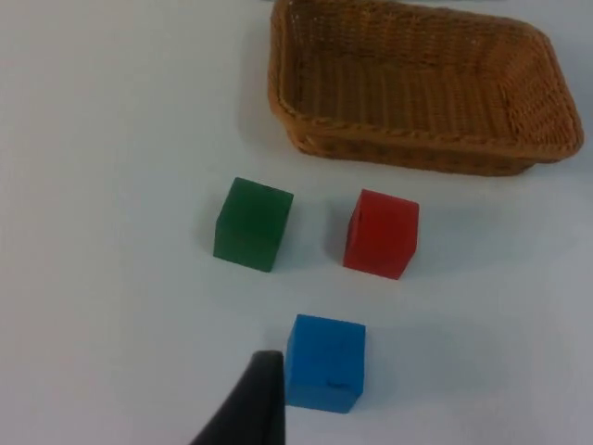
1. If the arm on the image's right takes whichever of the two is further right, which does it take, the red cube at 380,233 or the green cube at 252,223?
the red cube
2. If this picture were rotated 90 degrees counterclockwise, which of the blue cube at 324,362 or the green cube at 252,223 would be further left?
the green cube
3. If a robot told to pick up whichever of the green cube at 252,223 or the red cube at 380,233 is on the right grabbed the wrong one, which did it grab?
the green cube
